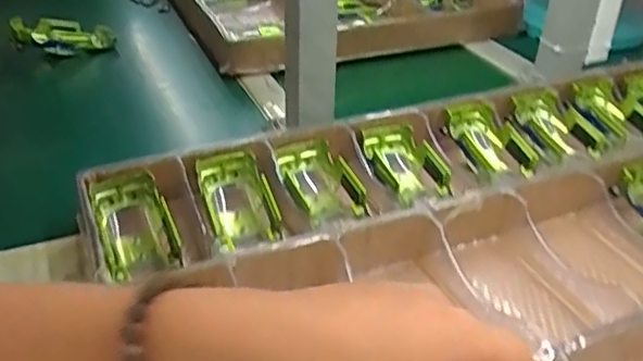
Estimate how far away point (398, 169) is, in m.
0.56
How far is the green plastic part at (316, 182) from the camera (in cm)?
55.1
